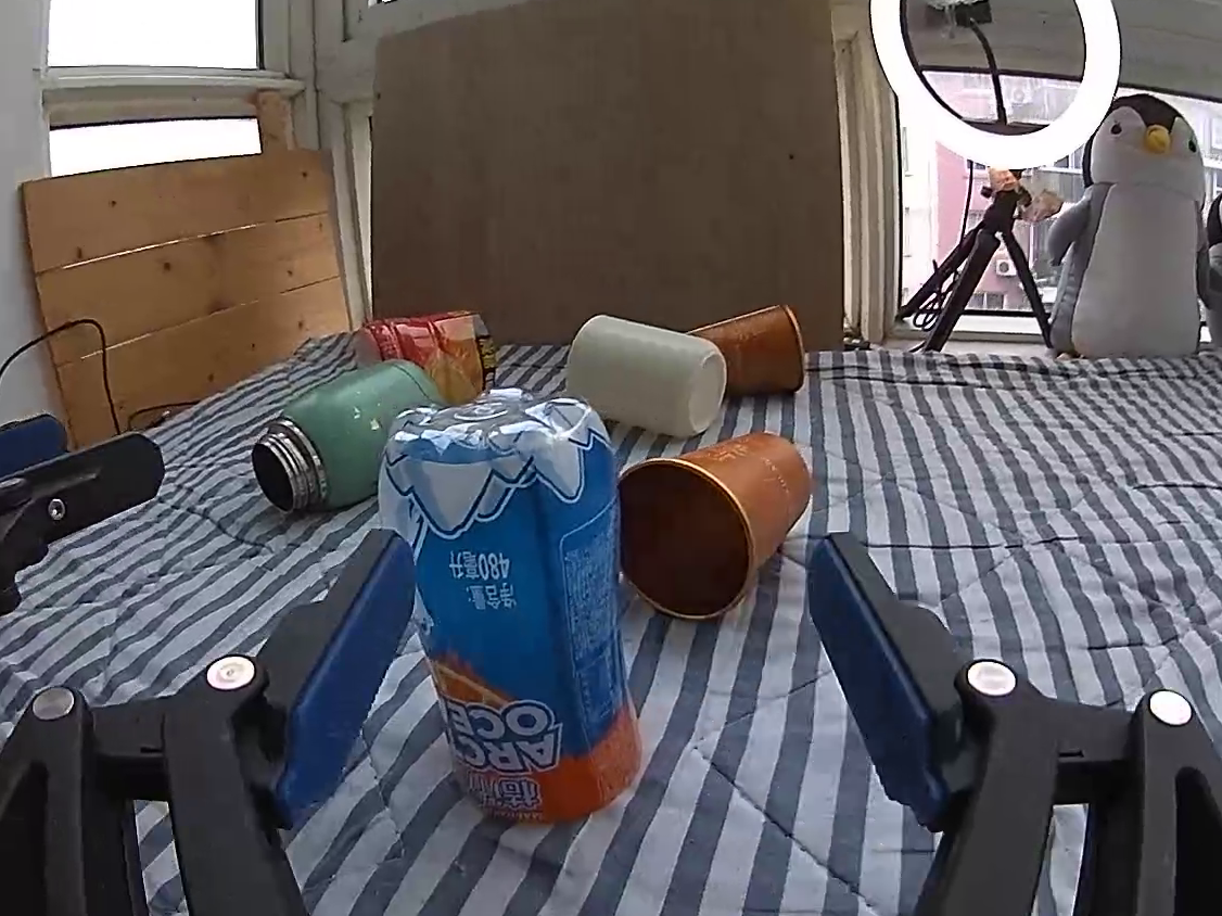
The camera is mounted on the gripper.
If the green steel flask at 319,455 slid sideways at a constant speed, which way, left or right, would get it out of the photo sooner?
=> Left.
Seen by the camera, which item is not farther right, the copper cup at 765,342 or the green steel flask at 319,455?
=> The green steel flask.
